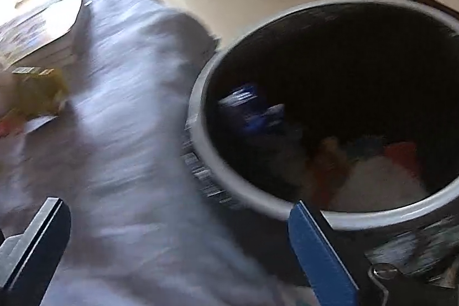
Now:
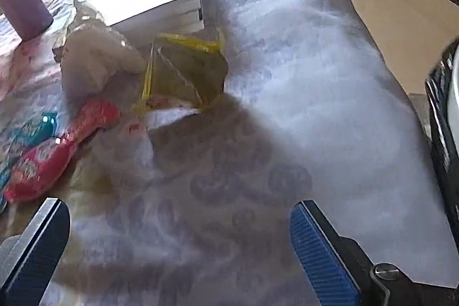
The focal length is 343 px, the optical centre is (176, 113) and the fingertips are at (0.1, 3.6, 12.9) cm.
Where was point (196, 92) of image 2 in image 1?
[51, 106]
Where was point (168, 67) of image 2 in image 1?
[32, 91]
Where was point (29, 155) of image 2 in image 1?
out of view
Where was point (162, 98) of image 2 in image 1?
[33, 112]
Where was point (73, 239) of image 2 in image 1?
out of view
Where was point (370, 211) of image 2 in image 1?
[122, 167]
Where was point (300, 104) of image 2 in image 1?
[104, 106]
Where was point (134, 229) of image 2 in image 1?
[6, 192]
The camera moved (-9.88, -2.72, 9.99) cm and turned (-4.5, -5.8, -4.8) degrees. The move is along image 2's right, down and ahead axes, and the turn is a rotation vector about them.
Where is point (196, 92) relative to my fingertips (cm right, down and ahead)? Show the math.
In image 1: (51, 106)
Lens distortion: too large to triangulate
Depth by eye ~ 19.9 cm
Right of the camera = (x - centre x) * depth / focal length = (196 - 176) * 19.9 / 343 = 1.2 cm
Down from the camera = (y - centre y) * depth / focal length = (92 - 113) * 19.9 / 343 = -1.2 cm
Offset = (right, down, depth) - fingertips = (1.2, -1.2, 19.9) - (0.1, 3.6, 12.9) = (1.1, -4.8, 7.0) cm
Is that point where the fingertips would close? no
